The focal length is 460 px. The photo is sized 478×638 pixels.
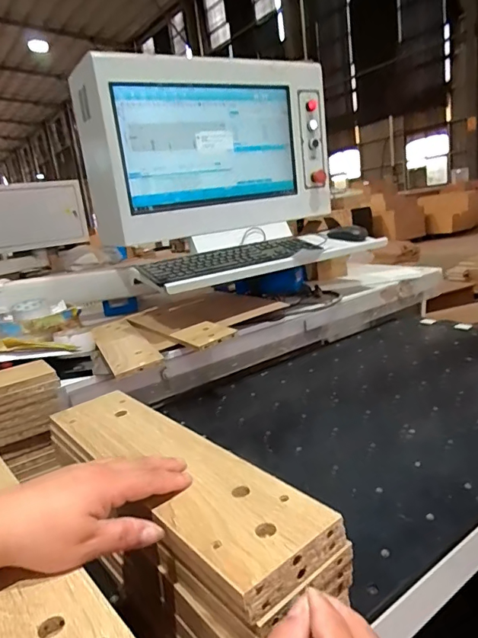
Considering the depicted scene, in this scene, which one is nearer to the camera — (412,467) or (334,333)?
(412,467)

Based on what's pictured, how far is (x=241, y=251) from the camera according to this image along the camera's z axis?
41.51 inches

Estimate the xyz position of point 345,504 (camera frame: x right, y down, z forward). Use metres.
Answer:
(0.130, 0.227, 0.561)

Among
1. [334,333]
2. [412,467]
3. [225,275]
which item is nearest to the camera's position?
[412,467]

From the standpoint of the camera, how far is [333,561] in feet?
1.043

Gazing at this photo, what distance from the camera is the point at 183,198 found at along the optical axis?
1.061 m

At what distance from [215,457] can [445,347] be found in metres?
0.804

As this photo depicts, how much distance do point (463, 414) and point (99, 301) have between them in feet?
2.919

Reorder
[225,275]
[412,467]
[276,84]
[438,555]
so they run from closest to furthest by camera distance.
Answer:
[438,555], [412,467], [225,275], [276,84]

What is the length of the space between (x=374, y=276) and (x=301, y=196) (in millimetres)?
322

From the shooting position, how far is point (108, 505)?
0.322 metres

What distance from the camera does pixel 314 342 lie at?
44.33 inches

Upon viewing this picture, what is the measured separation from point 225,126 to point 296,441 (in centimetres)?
73.2

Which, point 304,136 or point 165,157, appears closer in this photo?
point 165,157

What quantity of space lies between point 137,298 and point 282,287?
407 millimetres

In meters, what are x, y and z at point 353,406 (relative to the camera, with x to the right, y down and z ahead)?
(0.207, 0.159, 0.829)

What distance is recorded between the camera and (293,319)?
1.082m

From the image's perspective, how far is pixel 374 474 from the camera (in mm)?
623

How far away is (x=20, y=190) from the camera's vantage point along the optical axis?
246.8 cm

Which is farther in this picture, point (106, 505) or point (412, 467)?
point (412, 467)

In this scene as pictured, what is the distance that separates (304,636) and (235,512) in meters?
0.104

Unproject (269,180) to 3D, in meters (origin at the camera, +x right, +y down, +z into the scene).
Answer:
(0.078, -0.359, 1.184)

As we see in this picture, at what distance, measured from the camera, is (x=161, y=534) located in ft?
1.074
